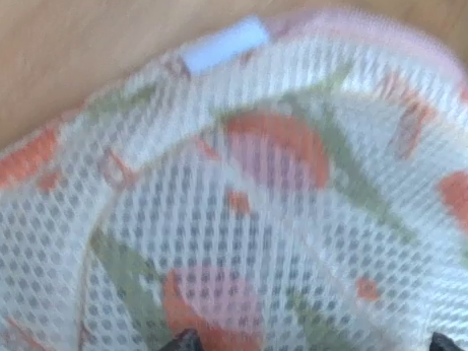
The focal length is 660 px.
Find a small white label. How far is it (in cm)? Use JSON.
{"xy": [242, 38], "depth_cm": 17.0}
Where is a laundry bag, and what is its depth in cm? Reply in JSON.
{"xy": [269, 202], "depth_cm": 15.7}
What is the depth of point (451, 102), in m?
0.182
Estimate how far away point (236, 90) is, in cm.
16.1
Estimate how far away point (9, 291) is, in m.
0.157
